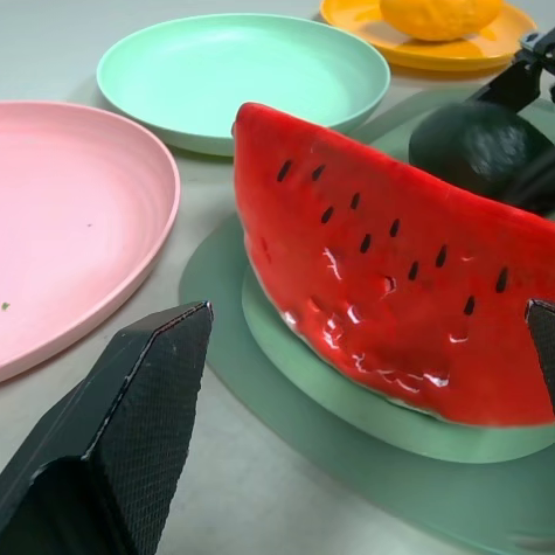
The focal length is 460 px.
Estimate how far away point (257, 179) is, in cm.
16.2
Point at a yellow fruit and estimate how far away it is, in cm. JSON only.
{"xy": [423, 16], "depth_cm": 37.0}
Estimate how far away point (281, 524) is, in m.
0.144
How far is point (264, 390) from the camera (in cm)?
17.4
